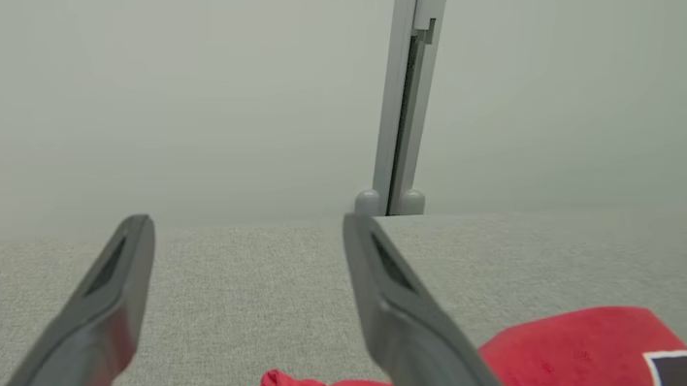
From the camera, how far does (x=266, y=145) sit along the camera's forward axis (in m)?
0.72

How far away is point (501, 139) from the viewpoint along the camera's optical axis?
2.633 feet

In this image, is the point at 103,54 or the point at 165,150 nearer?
the point at 103,54

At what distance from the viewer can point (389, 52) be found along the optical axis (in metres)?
0.71

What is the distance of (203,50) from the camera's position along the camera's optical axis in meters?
0.64

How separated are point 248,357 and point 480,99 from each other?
609 mm

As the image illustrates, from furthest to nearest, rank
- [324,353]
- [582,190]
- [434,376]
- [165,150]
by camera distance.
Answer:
[582,190]
[165,150]
[324,353]
[434,376]

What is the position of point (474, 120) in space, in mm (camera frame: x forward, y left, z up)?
(778, -200, 112)

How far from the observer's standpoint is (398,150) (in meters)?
0.79

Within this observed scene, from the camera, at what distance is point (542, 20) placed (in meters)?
0.73

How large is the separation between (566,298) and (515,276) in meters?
0.04

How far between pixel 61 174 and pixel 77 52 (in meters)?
0.19

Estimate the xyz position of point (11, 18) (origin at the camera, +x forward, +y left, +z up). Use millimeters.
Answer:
(562, 437, 234)

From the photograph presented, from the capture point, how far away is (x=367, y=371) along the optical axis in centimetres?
26.9

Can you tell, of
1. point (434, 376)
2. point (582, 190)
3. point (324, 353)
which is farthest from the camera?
point (582, 190)

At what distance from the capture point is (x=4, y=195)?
0.66 m

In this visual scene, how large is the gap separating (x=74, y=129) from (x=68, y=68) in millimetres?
89

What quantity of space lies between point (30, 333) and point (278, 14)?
0.51m

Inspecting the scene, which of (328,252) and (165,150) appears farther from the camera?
(165,150)

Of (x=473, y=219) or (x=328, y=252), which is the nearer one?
(x=328, y=252)

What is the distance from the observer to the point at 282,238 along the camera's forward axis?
40.8cm

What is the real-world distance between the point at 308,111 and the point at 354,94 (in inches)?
2.87

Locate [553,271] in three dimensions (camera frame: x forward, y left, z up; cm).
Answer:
(38.4, -15.6, -5.9)
